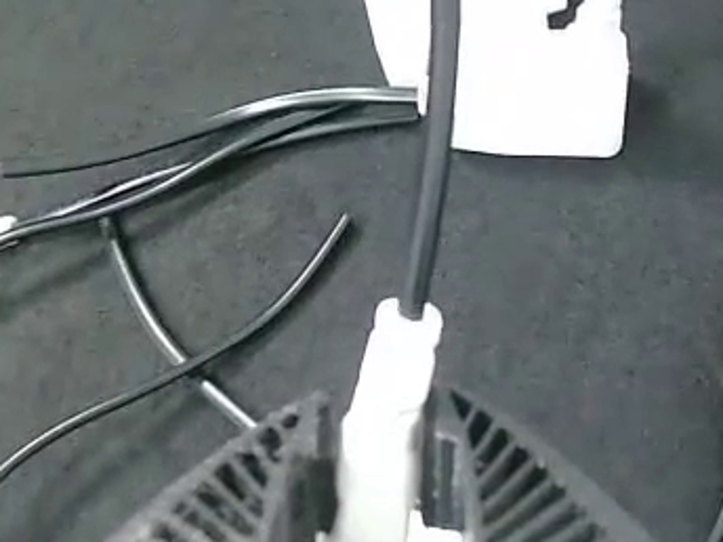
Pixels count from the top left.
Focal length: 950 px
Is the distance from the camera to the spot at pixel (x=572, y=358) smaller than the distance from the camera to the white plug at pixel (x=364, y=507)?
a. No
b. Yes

a

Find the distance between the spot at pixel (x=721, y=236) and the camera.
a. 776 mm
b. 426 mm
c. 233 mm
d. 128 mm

c

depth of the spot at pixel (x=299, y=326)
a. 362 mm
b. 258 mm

b

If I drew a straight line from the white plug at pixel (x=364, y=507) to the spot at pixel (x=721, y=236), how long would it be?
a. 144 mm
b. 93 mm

a

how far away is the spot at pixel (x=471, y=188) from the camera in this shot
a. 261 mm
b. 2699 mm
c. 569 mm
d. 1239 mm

a

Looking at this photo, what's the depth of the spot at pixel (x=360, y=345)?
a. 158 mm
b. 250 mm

b

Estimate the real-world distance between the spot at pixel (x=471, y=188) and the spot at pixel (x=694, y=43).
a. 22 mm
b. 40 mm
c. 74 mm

c

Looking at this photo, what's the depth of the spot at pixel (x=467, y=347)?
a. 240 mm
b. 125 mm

a

